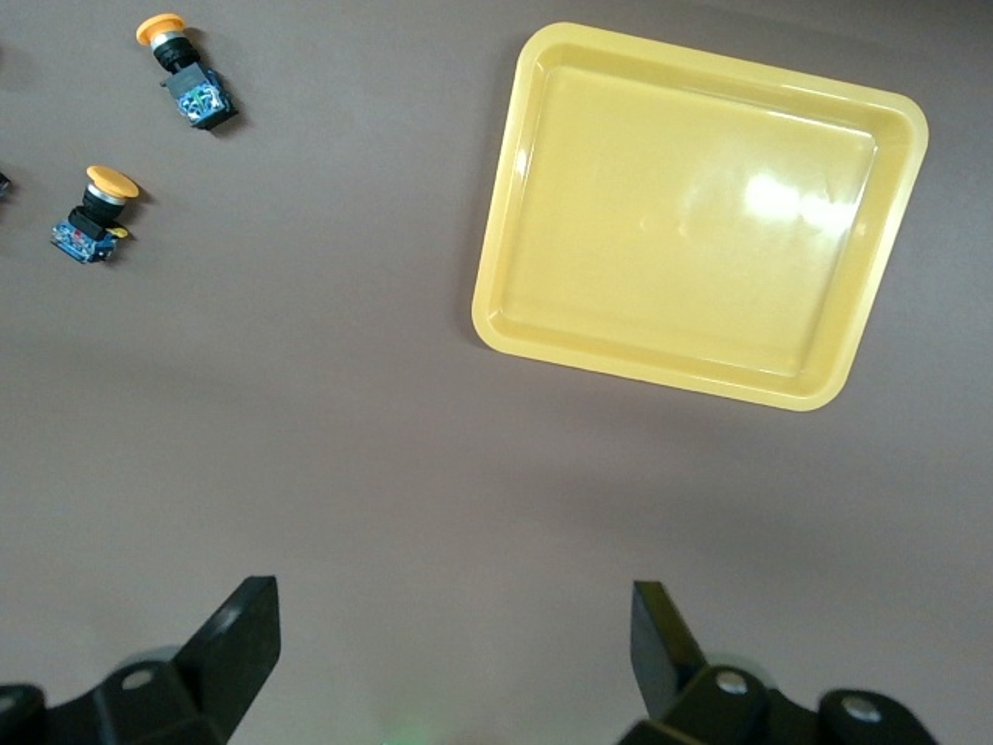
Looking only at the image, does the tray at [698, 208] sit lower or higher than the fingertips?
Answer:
higher
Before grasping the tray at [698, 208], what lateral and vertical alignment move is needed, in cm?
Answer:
right 18.6 centimetres / up 16.1 centimetres
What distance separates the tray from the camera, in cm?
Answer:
51.8 centimetres
